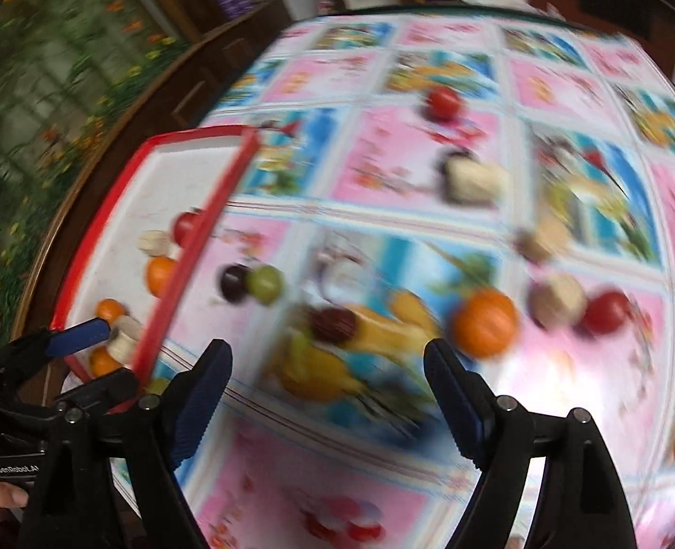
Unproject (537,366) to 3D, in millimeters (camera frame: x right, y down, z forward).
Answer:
(111, 51, 129)

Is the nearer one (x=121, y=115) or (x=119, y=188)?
(x=119, y=188)

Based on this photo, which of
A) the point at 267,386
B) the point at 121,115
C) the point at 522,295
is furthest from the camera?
the point at 121,115

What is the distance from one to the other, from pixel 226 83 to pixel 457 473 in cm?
57.5

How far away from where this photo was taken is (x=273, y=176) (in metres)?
0.25

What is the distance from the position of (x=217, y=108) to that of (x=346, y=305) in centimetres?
35.0

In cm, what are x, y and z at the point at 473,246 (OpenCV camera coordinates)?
(8.5, -1.7, 16.9)

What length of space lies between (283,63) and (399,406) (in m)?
0.46

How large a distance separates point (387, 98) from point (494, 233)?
0.18 m

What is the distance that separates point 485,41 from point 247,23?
1243 mm

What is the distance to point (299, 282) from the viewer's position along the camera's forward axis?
196 mm

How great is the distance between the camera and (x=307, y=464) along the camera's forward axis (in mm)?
144

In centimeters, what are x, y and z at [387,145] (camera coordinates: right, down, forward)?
(4.3, -10.7, 22.4)

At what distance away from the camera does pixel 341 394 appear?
157 millimetres

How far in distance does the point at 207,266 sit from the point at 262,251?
0.06 m

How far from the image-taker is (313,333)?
0.18 meters

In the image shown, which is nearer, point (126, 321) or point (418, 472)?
point (418, 472)

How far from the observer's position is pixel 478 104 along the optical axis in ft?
0.71

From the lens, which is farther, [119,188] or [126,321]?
[119,188]

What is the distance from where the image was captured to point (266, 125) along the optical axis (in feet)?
0.96

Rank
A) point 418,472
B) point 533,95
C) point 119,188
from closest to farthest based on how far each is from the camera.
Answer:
point 418,472
point 533,95
point 119,188

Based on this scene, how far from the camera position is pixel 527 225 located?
16.1 centimetres

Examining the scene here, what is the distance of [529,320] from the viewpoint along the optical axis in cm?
14.0
